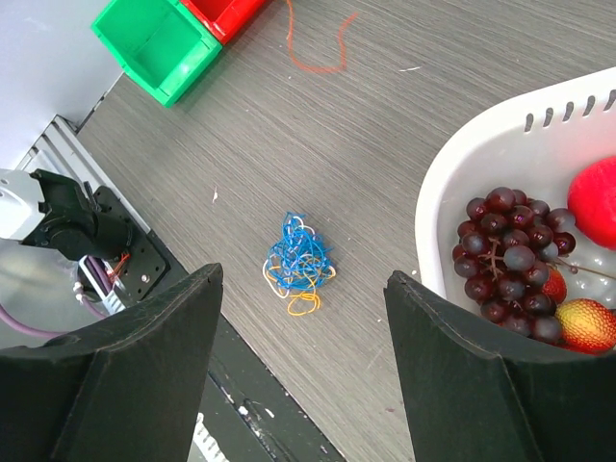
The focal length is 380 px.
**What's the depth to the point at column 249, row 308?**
~45.5 centimeters

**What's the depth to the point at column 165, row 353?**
~9.2 centimeters

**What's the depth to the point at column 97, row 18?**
~56.0 centimeters

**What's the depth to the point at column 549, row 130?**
~26.1 centimeters

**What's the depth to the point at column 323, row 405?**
~39.8 centimeters

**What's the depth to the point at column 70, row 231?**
~43.2 centimeters

